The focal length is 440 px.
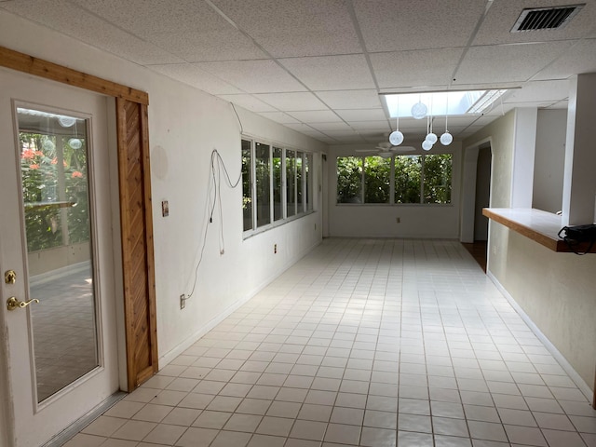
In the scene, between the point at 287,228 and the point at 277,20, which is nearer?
the point at 277,20

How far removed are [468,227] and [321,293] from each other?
580 centimetres

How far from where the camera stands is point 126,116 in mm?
3133

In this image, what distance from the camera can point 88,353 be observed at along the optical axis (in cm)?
299

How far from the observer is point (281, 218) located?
7508mm

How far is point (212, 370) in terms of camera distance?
3.61 metres

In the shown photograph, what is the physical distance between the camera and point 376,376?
11.3ft

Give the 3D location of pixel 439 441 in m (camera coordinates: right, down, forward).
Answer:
(0.82, 1.27, 2.58)

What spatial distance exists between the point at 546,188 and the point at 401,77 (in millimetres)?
3203

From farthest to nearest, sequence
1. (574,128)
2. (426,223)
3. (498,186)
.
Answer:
(426,223)
(498,186)
(574,128)

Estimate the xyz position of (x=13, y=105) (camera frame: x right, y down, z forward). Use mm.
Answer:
(-1479, -613, 2299)

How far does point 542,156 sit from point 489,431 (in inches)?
163

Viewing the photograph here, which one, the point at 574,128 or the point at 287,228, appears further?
the point at 287,228

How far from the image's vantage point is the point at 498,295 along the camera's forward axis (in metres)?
5.82

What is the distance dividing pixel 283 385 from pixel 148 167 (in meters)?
1.94

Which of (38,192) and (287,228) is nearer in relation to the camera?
(38,192)

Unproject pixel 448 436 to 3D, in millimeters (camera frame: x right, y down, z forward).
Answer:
(896, 1268, 2635)

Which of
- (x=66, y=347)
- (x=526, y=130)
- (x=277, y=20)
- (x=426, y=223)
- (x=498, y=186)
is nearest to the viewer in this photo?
(x=277, y=20)

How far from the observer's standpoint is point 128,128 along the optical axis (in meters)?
3.15

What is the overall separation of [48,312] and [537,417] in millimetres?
3106

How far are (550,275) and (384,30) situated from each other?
286 cm

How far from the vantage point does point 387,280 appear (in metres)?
6.66

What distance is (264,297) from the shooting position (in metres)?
5.79
